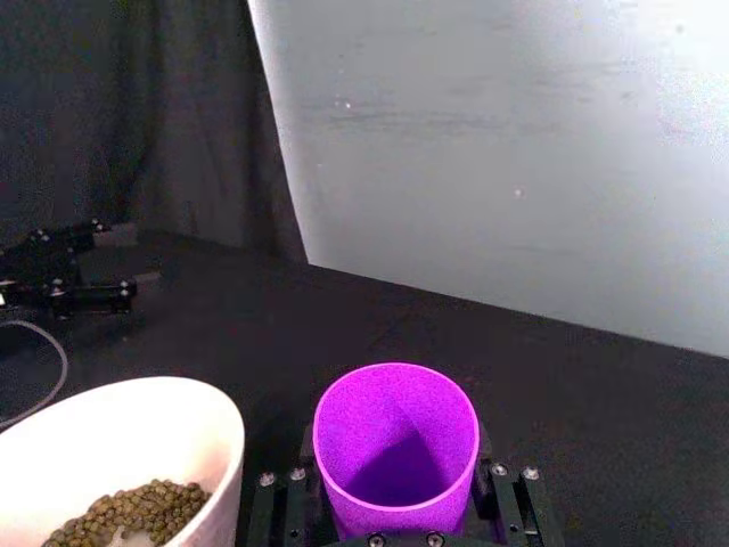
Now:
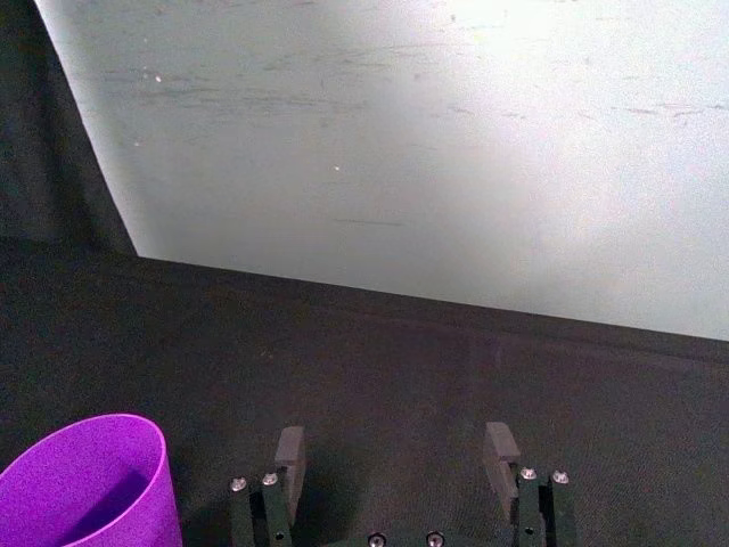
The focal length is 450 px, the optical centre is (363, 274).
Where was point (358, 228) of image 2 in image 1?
[533, 255]
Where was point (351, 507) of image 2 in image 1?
out of view
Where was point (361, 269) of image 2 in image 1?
[532, 299]
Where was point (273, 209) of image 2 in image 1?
[444, 230]
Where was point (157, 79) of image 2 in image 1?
[347, 105]
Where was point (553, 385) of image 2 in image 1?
out of view
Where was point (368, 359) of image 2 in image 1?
[584, 395]
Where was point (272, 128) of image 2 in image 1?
[453, 150]
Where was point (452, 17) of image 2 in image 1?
[677, 28]
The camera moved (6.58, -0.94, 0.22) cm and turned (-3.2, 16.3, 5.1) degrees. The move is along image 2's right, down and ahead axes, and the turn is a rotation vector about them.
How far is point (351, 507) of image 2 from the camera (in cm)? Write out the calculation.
Match in image 1: out of view, so can't triangulate
Depth ≈ 25.0 cm
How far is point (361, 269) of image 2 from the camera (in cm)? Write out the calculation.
Match in image 1: (532, 299)
Lens distortion: small
Corrected for the turn = (532, 299) rotated by (3.2, -16.3, -5.1) degrees = (397, 264)
Shift in x = 397 - 361 = 36 px
Pixels from centre = 397 - 363 = 34 px
Depth = (focal length * move right - pixels from centre * move ahead) / shift = (450 * 6.58 - 34 * 0.22) / 36 = (2961 - 7.48) / 36 = 2953.52 / 36 = 82.0 cm
